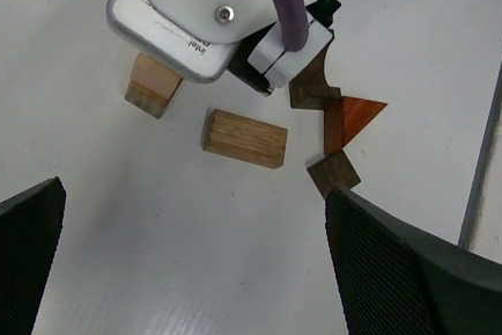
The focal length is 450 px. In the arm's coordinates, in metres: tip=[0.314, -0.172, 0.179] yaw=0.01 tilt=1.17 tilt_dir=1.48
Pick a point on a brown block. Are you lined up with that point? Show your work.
Brown block: pixel (238, 137)
Going straight down, the gripper lands at: (138, 229)
Gap right in the picture ≈ 0.068 m
Gap up in the picture ≈ 0.068 m
Picture right, in the arm's axes = (cos(yaw), sin(yaw)) = (cos(0.01), sin(0.01)) = (1.000, 0.010)
Picture up, in the arm's axes = (-sin(yaw), cos(yaw)) = (-0.010, 1.000)
Move = gap right · picture right + gap up · picture up = 0.068 · (1.000, 0.010) + 0.068 · (-0.010, 1.000) = (0.067, 0.069) m
New position = tip + move = (0.314, -0.172) + (0.067, 0.069) = (0.381, -0.103) m
Length of the move = √(0.067² + 0.069²) = 0.096 m
Lined up (within 0.02 m)? 0.096 ≥ 0.02, so no
